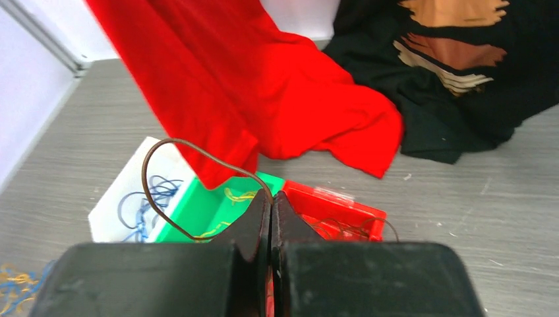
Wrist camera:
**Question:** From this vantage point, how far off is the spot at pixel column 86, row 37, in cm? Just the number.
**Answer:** 72.7

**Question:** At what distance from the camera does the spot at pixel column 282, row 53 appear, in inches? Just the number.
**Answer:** 20.1

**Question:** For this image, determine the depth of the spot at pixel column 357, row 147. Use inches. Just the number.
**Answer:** 16.5

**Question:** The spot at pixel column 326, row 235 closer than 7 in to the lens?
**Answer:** no

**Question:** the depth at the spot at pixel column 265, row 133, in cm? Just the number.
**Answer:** 40.0

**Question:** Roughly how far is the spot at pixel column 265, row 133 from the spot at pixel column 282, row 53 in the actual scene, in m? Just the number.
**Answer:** 0.192

